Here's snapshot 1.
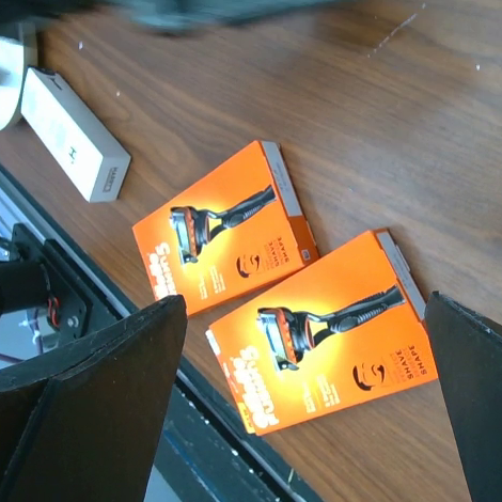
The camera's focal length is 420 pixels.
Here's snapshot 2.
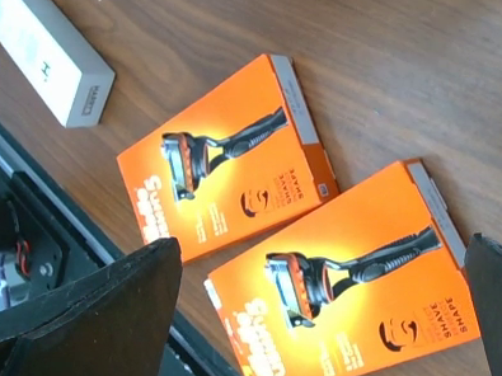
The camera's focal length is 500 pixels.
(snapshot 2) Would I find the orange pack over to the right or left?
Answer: right
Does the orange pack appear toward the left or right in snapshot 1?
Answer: right
